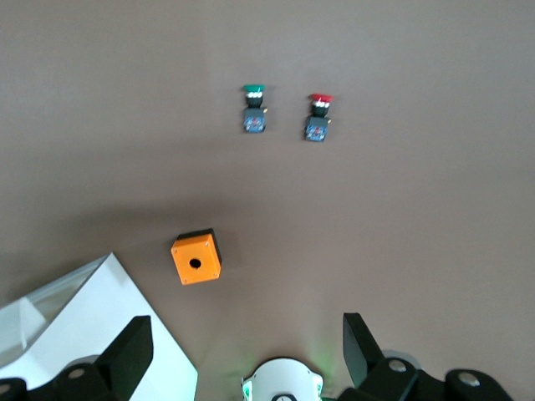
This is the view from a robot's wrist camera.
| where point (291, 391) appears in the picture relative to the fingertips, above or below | Below |
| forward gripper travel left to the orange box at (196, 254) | 16.5 inches |
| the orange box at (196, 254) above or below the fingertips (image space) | Above |
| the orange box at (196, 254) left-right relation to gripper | Left |
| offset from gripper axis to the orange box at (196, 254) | 4.7 inches left, 3.3 inches down |
